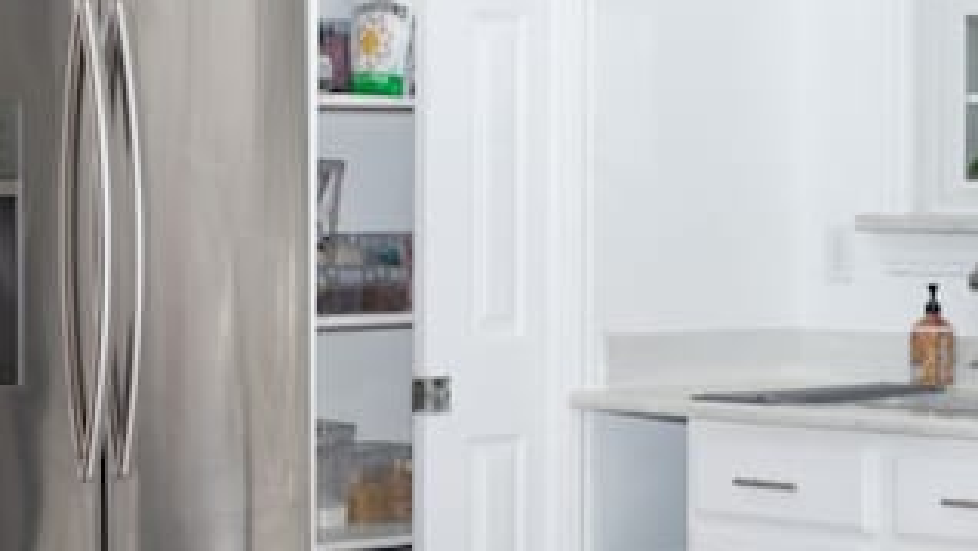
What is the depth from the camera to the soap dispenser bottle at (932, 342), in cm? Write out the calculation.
Opposite edges: (932, 283), (932, 388)
Real span across the line of sight ≈ 20.3 cm
Span in the image = 388 - 283 = 105 px
Focal length ≈ 2700 px
Distance from the camera = focal length × real span / span in the image = 2700 × 20.3 / 105 = 522.0 cm
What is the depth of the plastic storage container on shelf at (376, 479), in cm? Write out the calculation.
Opposite edges: (380, 441), (380, 527)
Real span across the line of sight ≈ 16.7 cm
Span in the image = 527 - 441 = 86 px
Distance from the camera = focal length × real span / span in the image = 2700 × 16.7 / 86 = 524.3 cm
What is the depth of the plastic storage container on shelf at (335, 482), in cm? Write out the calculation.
Opposite edges: (335, 419), (335, 531)
Real span across the line of sight ≈ 21.7 cm
Span in the image = 531 - 419 = 112 px
Distance from the camera = focal length × real span / span in the image = 2700 × 21.7 / 112 = 523.1 cm
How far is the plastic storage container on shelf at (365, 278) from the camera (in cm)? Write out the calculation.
Opposite edges: (316, 273), (413, 273)
Real span across the line of sight ≈ 18.7 cm
Span in the image = 413 - 316 = 97 px
Distance from the camera = focal length × real span / span in the image = 2700 × 18.7 / 97 = 520.5 cm
